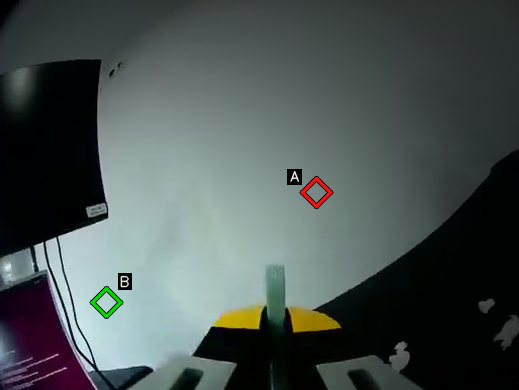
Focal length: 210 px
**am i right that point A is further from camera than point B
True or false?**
False.

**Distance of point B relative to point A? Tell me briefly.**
roughly 107.6 cm

